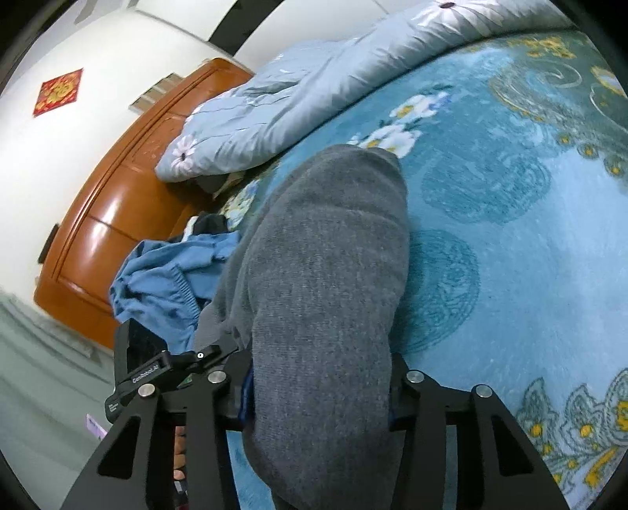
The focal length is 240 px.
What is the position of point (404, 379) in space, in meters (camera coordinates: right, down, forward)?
(0.032, 0.039, 0.076)

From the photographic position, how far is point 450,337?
127mm

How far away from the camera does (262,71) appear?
79.6cm

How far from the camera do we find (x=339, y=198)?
11.7 centimetres

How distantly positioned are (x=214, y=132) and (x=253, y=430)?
0.814m

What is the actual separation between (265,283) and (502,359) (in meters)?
0.130

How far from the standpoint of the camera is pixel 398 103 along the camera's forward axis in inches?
11.37

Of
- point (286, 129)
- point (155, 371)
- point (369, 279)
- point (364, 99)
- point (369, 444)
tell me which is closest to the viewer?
point (369, 444)

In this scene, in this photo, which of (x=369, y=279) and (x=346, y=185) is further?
(x=346, y=185)

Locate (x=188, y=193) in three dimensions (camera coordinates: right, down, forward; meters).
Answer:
(-0.499, -0.312, 0.849)

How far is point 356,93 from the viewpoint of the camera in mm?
382

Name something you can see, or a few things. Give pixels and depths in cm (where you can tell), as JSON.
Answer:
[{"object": "glossy orange-brown wooden bed board", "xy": [114, 219], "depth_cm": 65.5}, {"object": "patterned blue blanket", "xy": [510, 255], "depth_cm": 11.3}, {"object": "crumpled blue sweater", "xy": [165, 278], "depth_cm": 39.2}, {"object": "white wall", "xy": [78, 156]}, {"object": "grey knitted garment", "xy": [325, 274], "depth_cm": 9.8}, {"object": "red square decoration", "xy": [58, 92]}]

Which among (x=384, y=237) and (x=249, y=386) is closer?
(x=249, y=386)

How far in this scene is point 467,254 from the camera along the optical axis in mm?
139

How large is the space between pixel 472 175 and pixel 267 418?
212 millimetres

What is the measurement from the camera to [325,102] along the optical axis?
0.422m

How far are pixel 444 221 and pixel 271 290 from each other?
5.58 inches

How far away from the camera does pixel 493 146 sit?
0.476 feet
